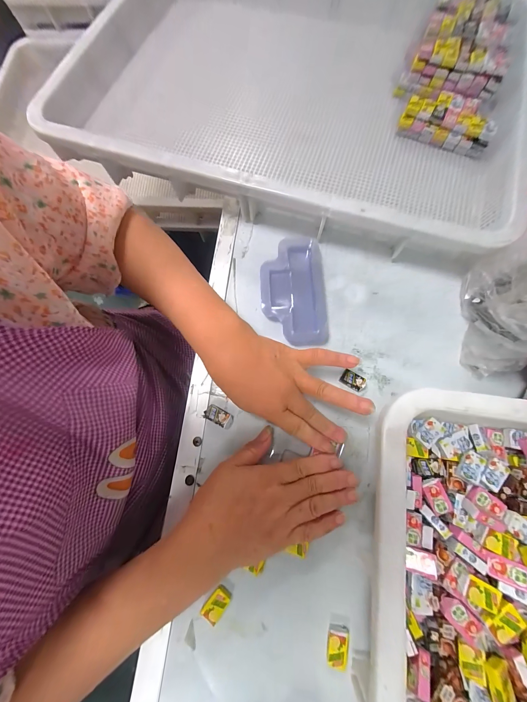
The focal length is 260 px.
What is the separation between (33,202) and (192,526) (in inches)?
11.12

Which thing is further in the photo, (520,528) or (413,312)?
(413,312)

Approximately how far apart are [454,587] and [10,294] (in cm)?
37.9

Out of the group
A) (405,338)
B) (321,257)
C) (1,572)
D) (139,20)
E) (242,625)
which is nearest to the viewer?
(1,572)

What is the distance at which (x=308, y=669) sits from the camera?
0.23 meters

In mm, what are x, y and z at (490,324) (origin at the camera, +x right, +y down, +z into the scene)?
(242, -28, 278)

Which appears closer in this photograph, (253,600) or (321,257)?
(253,600)

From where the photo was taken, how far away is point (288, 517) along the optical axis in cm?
23.8

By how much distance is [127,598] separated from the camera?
8.22 inches

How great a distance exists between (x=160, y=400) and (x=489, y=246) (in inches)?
15.98

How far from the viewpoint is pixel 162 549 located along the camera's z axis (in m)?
0.22

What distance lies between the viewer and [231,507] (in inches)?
9.04

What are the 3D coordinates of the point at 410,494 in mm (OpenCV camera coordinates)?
(123, 120, 217)

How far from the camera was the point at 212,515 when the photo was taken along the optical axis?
0.23m

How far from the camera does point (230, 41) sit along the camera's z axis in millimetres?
506

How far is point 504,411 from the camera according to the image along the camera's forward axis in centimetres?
22.3

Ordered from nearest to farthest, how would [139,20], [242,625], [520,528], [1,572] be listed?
[1,572] < [520,528] < [242,625] < [139,20]

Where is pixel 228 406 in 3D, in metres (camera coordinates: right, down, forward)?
(-0.039, 0.064, 0.300)

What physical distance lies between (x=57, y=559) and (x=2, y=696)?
85mm

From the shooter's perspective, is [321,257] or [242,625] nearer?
[242,625]

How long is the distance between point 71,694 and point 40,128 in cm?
55.2

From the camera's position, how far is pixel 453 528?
215 mm

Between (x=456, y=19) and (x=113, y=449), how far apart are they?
0.67 meters
